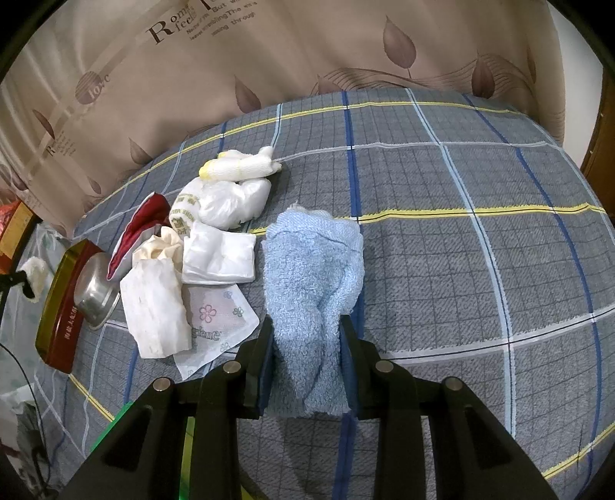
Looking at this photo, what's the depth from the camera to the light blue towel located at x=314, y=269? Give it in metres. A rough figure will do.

0.11 metres

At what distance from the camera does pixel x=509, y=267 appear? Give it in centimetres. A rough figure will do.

13 centimetres

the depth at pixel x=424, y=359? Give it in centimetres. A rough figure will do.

12 centimetres

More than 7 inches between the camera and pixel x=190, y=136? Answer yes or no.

yes

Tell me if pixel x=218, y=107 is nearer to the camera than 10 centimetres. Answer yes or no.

no

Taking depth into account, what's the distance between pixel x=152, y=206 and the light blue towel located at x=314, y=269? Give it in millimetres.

197 millimetres

